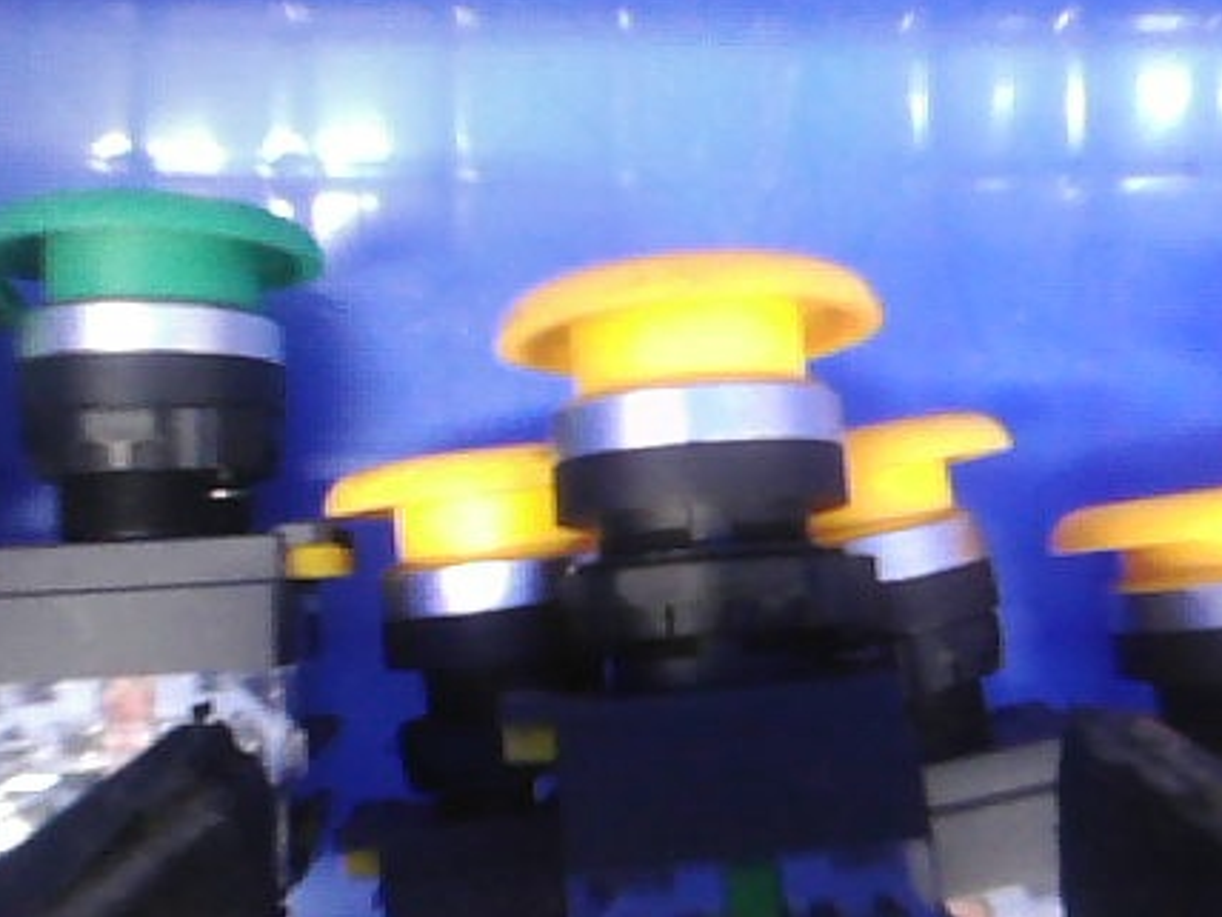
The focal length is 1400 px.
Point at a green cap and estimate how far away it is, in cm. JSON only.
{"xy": [109, 241], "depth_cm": 15.3}
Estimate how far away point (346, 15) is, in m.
0.192
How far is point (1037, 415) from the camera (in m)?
0.187
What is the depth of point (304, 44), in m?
0.191
